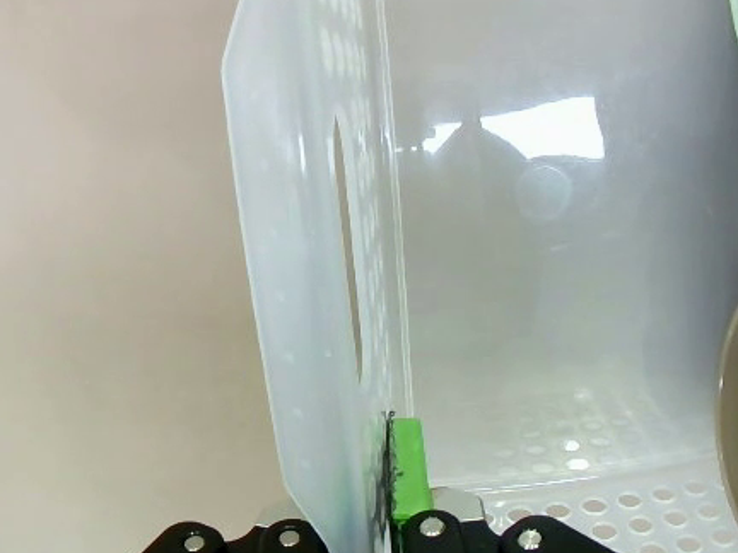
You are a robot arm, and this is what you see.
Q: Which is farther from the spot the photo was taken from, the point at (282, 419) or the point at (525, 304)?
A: the point at (525, 304)
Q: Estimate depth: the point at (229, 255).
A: 21.1 centimetres
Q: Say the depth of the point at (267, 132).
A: 8.4 centimetres
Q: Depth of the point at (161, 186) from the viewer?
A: 20.6 centimetres
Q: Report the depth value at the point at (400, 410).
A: 21.2 centimetres
